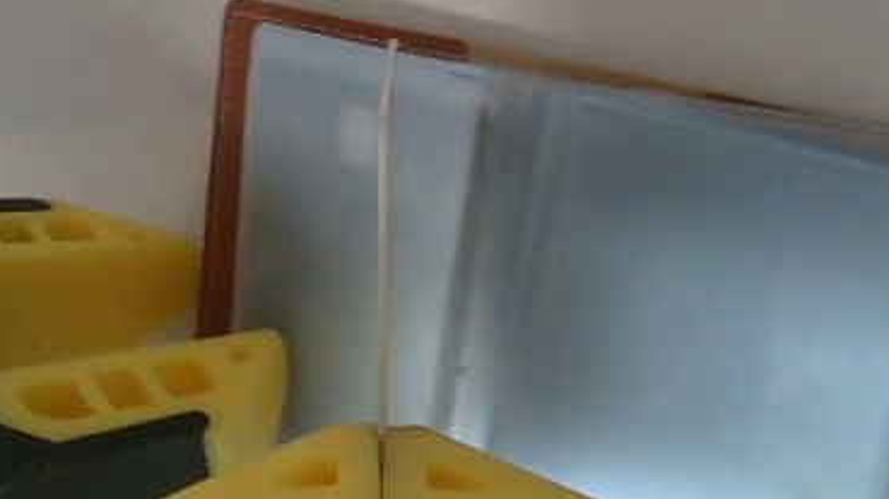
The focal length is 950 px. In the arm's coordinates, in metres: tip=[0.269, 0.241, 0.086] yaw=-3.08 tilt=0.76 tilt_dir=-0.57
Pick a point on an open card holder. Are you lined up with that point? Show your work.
Open card holder: at (692, 280)
Where the gripper would land if lowered vertically: (649, 336)
Error right in the image: about 0.007 m
Error up in the image: about 0.010 m
Image right, in the arm's axes = (cos(yaw), sin(yaw)) = (cos(-3.08), sin(-3.08)) = (-0.998, -0.062)
Image up, in the arm's axes = (-sin(yaw), cos(yaw)) = (0.062, -0.998)
Move = error right * image right + error up * image up = 0.007 * (-0.998, -0.062) + 0.010 * (0.062, -0.998) = (-0.006, -0.010) m
Goal = tip + move = (0.269, 0.241) + (-0.006, -0.010) = (0.263, 0.231) m
Length of the move = sqrt((-0.006)^2 + (-0.010)^2) = 0.012 m
Lined up (within 0.02 m)? 0.012 < 0.02, so yes
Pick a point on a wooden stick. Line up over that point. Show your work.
Wooden stick: at (384, 232)
Where the gripper would land if lowered vertically: (649, 336)
Error right in the image: about -0.050 m
Error up in the image: about 0.012 m
Image right, in the arm's axes = (cos(yaw), sin(yaw)) = (cos(-3.08), sin(-3.08)) = (-0.998, -0.062)
Image up, in the arm's axes = (-sin(yaw), cos(yaw)) = (0.062, -0.998)
Move = error right * image right + error up * image up = -0.050 * (-0.998, -0.062) + 0.012 * (0.062, -0.998) = (0.051, -0.009) m
Goal = tip + move = (0.269, 0.241) + (0.051, -0.009) = (0.320, 0.232) m
Length of the move = sqrt(0.051^2 + (-0.009)^2) = 0.052 m
Lined up to begin with (within 0.02 m)? 0.052 >= 0.02, so no
